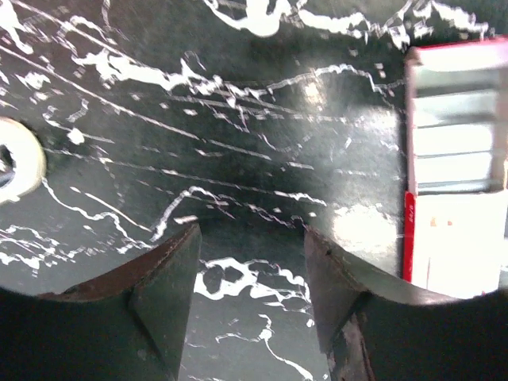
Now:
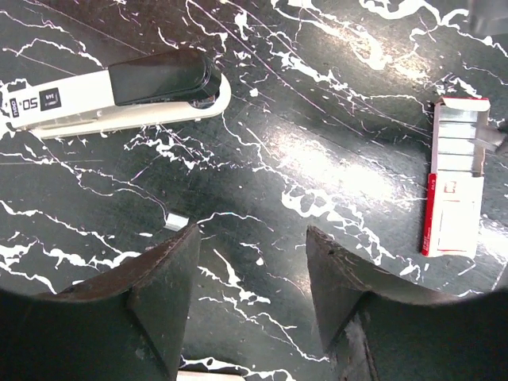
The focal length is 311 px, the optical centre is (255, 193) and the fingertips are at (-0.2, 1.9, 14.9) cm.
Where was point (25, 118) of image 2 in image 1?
out of view
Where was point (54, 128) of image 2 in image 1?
out of view
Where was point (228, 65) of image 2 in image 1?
[20, 103]
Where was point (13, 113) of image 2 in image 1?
out of view
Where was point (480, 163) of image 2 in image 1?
[503, 164]
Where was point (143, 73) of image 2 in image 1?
out of view
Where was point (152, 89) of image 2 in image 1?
out of view
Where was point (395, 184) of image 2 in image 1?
[349, 223]
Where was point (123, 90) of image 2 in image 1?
out of view
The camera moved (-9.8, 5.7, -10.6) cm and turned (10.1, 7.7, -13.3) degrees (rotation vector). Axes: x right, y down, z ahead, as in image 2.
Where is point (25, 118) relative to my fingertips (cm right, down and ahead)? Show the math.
Same point in image 1: out of view, so can't triangulate
Depth by eye ≈ 20.5 cm
Right of the camera ≈ -15.4 cm
Down from the camera ≈ -5.0 cm
From the fingertips = (right, down, depth) - fingertips = (-15.4, -5.0, 20.5) - (-0.2, 1.9, 14.9) = (-15.2, -6.9, 5.6) cm
Between the fingers? no
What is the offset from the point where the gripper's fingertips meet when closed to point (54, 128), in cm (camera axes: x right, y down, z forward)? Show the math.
Same point in image 1: out of view, so can't triangulate
Depth by eye ≈ 23.2 cm
Right of the camera ≈ -15.2 cm
Down from the camera ≈ -4.9 cm
From the fingertips = (right, down, depth) - fingertips = (-15.2, -4.9, 23.2) - (-0.2, 1.9, 14.9) = (-15.0, -6.8, 8.3) cm
Between the fingers? no
